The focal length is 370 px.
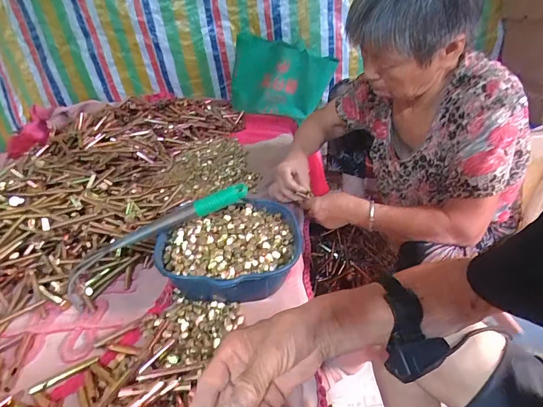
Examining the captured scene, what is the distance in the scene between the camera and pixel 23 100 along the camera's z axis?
1313 millimetres

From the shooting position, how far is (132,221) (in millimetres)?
720

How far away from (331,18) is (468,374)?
4.114 feet

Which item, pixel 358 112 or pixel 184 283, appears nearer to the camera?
pixel 184 283

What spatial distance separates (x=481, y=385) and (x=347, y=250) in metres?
0.692

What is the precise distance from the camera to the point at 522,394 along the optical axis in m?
0.415

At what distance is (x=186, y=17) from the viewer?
129.5 centimetres

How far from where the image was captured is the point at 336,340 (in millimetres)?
374

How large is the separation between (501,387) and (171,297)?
1.515ft

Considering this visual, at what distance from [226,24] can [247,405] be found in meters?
1.289

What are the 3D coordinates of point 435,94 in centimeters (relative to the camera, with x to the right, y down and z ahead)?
(31.2, -20.9, 70.6)

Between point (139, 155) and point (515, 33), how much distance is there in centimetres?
127.3

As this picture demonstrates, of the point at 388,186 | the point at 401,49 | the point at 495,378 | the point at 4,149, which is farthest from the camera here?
the point at 4,149

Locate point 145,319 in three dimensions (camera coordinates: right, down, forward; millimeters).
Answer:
(-187, 172, 549)

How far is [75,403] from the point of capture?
0.458 m

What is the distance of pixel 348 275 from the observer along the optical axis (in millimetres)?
1092

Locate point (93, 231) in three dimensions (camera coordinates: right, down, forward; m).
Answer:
(-0.331, 0.053, 0.690)

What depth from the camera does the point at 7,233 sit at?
2.149 feet

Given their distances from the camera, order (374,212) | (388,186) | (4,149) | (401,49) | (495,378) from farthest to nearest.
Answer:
(4,149) > (388,186) > (374,212) > (401,49) > (495,378)

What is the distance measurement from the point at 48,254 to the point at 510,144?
0.860 metres

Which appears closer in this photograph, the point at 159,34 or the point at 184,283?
the point at 184,283

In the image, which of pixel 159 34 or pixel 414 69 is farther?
pixel 159 34

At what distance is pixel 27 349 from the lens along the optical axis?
1.757 ft
